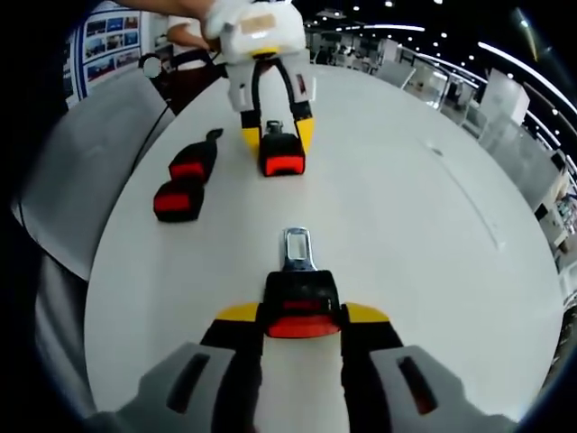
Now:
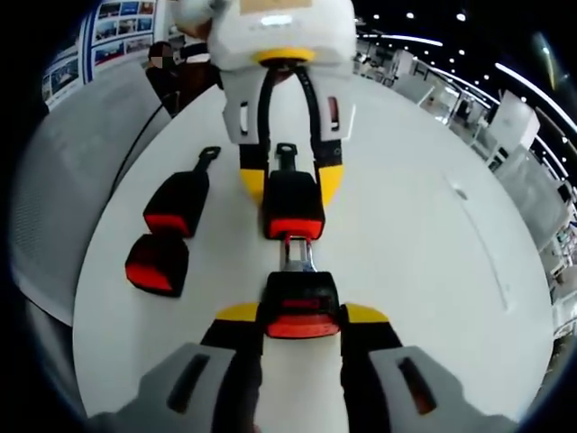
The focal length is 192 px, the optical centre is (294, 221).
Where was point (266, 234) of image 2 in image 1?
[263, 171]
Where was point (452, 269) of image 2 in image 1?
[428, 200]
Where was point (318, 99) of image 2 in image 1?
[290, 77]
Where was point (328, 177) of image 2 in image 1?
[303, 127]
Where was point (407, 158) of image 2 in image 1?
[382, 126]
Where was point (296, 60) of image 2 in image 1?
[271, 54]
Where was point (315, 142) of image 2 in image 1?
[292, 107]
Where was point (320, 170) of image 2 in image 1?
[297, 123]
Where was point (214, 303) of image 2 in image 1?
[223, 220]
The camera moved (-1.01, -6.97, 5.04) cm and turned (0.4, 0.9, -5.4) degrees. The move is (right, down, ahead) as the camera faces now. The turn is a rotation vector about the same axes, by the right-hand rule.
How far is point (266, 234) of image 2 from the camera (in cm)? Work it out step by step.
In image 1: (263, 171)
Lens distortion: small
Without the rotation = (263, 171) rotated by (-0.4, -0.9, 5.4) degrees = (265, 169)
Shift in y = 169 - 234 = -65 px
Pixels from centre = 169 - 221 = -52 px
Depth = (focal length · move down - pixels from centre · move ahead) / shift = (192 · (-6.97) - (-52) · 5.04) / (-65) = (-1338.24 - (-262.08)) / (-65) = -1076.16 / (-65) = 16.6 cm
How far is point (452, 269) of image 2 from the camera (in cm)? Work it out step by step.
In image 1: (428, 200)
Lens distortion: too large to triangulate
Depth by eye ≈ 17.3 cm
